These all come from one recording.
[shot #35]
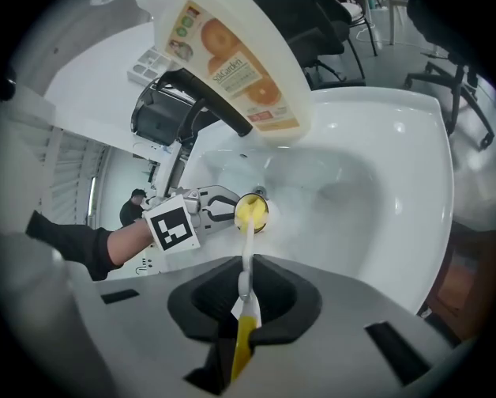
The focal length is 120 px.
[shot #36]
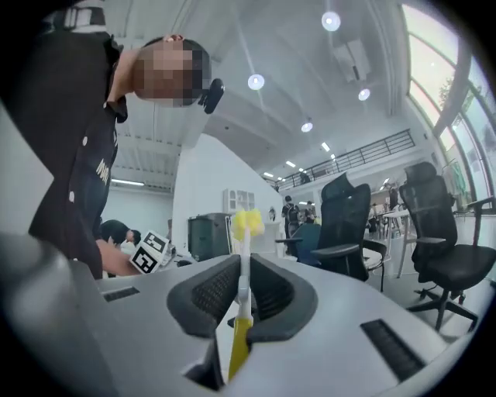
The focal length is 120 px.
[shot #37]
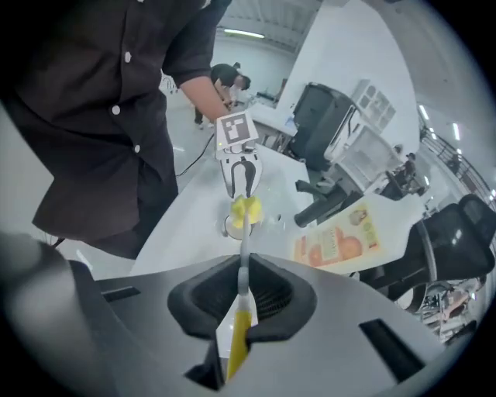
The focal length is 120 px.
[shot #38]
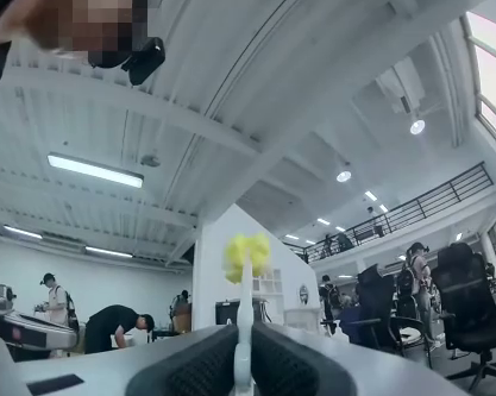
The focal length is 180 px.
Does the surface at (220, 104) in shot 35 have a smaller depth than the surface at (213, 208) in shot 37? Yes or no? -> yes
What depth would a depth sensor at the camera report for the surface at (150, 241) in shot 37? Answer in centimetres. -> 20.6
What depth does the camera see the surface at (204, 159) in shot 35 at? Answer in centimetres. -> 43.5
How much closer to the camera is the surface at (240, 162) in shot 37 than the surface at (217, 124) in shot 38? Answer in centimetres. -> 154.0
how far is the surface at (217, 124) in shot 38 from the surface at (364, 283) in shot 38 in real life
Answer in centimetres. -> 216.4
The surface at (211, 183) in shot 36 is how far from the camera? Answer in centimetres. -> 312.5
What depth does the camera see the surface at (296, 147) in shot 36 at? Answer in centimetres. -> 678.0
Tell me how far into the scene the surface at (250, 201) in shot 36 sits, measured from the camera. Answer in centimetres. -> 369.1
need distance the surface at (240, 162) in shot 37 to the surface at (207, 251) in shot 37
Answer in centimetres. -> 22.4
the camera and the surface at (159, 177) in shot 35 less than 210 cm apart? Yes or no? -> yes
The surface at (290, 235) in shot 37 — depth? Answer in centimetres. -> 30.8
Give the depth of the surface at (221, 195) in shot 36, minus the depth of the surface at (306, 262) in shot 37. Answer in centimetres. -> 303.3
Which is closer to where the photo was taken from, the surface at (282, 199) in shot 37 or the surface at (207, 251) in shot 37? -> surface at (207, 251) in shot 37
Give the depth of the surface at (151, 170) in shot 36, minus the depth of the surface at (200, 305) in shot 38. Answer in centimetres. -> 105.2
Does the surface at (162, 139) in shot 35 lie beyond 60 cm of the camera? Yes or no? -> yes
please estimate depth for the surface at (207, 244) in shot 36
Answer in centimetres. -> 154.3
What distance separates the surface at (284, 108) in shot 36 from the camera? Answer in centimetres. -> 468.8
